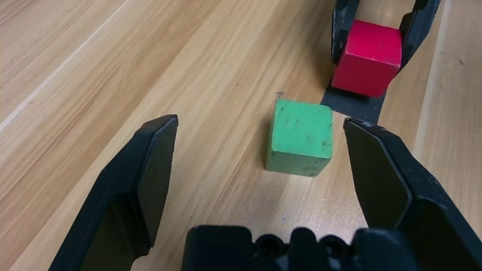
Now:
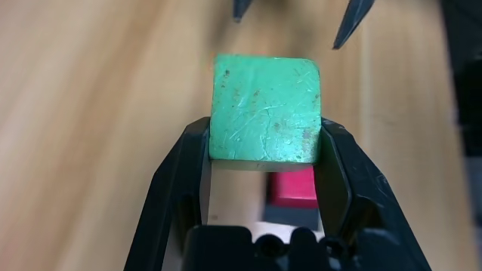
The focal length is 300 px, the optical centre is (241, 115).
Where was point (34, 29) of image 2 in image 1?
out of view
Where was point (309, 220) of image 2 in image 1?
[366, 115]
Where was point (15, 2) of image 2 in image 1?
out of view
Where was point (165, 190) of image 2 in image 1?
on the gripper
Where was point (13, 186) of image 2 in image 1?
[125, 36]
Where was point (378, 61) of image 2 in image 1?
[459, 12]
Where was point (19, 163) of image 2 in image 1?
[132, 22]
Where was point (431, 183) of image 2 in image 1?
out of view
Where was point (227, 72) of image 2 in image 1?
moved
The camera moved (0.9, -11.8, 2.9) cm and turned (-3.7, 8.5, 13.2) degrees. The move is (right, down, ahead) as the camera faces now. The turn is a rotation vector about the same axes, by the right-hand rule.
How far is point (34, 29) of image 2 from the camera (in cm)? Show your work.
Same point in image 1: out of view, so can't triangulate
Depth: about 30.3 cm
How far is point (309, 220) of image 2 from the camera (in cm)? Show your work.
Same point in image 1: (366, 115)
Lens distortion: small
Without the rotation = (366, 115) rotated by (3.7, -8.5, -13.2) degrees = (312, 74)
Parallax in y = 74 - 220 = -146 px
Pixels from centre = 74 - 115 = -41 px
Depth = (focal length * move down - pixels from centre * move ahead) / parallax = (300 * (-11.8) - (-41) * 2.9) / (-146) = (-3540 - (-118.9)) / (-146) = -3421.1 / (-146) = 23.4 cm
